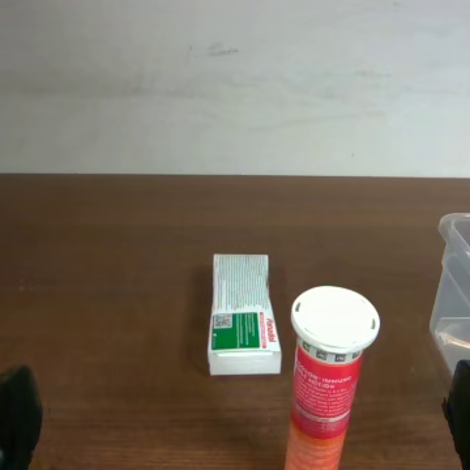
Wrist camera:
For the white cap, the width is 1.3 inches.
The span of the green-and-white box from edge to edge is 1.8 inches.
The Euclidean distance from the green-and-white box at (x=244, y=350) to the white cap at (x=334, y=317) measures 5.7 inches.
